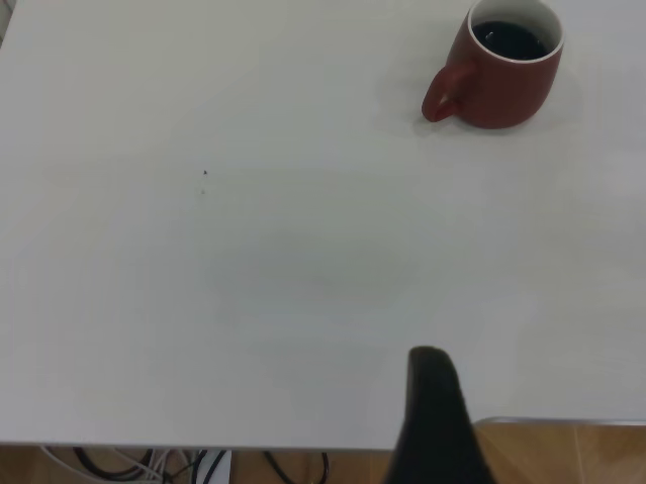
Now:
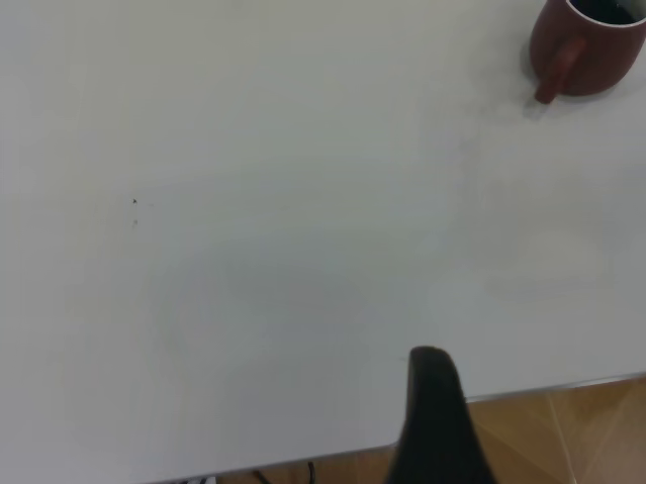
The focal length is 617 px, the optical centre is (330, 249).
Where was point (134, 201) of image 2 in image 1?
[203, 175]
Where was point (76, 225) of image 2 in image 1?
[142, 188]
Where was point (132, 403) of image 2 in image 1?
[170, 366]
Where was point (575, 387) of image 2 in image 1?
[612, 425]
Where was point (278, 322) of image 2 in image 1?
[321, 311]
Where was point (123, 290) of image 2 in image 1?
[177, 256]
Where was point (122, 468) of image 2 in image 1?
[152, 427]
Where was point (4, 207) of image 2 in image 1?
[77, 161]
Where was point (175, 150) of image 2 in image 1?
[246, 129]
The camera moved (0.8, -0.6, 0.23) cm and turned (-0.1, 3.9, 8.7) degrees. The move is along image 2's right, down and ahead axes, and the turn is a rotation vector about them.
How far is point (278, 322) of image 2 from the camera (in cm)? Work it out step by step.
Same point in image 1: (321, 311)
Lens distortion: small
With the camera's turn undone = (321, 311) rotated by (0.1, -3.9, -8.7) degrees = (288, 314)
Parallax in x = 288 - 278 = 10 px
Pixels from centre = 288 - 330 = -42 px
Depth = (focal length * move right - pixels from centre * move ahead) / parallax = (617 * 0.8 - (-42) * 0.23) / 10 = (493.6 - (-9.66)) / 10 = 503.26 / 10 = 50.3 cm
